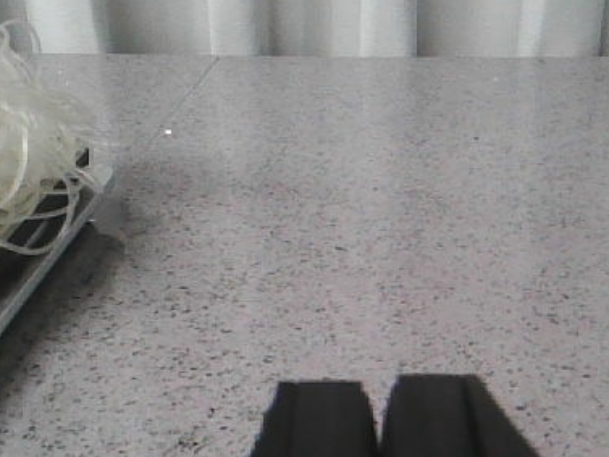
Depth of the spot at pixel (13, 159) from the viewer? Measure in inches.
It's 12.7in away.
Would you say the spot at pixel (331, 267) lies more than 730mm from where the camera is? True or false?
false
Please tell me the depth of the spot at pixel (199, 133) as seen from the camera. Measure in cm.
It's 51.4cm away.
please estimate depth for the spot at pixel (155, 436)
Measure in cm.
Roughly 25.3cm.
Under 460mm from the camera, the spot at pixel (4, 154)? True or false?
true
